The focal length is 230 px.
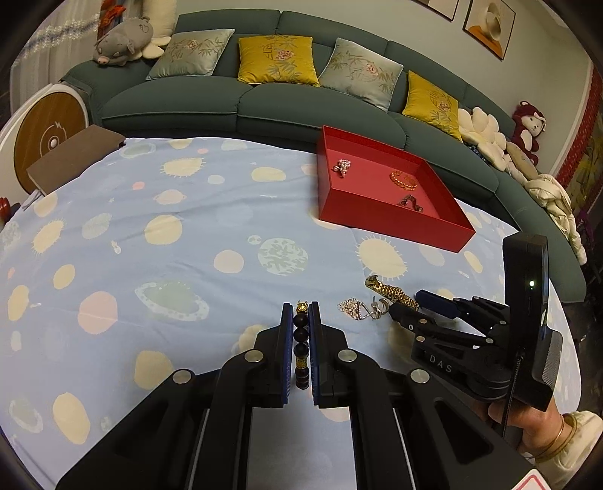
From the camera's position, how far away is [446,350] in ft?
0.427

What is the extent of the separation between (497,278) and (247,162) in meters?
0.473

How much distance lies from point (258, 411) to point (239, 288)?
0.349 feet

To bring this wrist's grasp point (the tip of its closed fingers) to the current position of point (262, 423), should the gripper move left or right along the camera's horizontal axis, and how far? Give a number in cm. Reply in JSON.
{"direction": "left", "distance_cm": 2.9}

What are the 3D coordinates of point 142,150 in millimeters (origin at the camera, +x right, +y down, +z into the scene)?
(-287, -184, 315)

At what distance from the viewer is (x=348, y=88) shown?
99.6 centimetres

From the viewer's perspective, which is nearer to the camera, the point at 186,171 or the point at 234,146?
the point at 186,171

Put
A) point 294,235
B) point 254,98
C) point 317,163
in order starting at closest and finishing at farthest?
point 294,235
point 317,163
point 254,98

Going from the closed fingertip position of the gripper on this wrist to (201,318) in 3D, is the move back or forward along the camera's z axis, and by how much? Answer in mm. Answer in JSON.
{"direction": "forward", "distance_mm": 43}

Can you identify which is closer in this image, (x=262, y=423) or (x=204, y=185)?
(x=262, y=423)

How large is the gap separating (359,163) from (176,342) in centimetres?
42.9

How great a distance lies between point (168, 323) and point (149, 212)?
14.7cm

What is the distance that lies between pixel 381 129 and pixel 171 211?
882 millimetres

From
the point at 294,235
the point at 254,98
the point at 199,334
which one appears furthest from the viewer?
the point at 254,98

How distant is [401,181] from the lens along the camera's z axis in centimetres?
42.6

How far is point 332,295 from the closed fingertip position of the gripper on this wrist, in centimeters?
9.3

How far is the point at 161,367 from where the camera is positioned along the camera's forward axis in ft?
0.447

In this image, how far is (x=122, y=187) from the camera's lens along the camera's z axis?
24.8 centimetres

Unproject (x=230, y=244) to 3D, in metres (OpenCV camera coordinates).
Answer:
(-0.074, -0.009, 0.231)

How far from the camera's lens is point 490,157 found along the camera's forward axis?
1002 mm

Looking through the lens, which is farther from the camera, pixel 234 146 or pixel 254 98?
pixel 254 98

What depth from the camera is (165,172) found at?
0.939 feet

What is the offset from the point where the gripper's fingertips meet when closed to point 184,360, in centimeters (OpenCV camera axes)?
(-8.9, 4.6, 1.6)

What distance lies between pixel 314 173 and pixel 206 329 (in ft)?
0.941

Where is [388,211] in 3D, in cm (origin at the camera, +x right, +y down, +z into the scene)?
(10.3, -5.1, 26.8)

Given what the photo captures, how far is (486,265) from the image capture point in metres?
0.320

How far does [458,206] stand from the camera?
32.3 centimetres
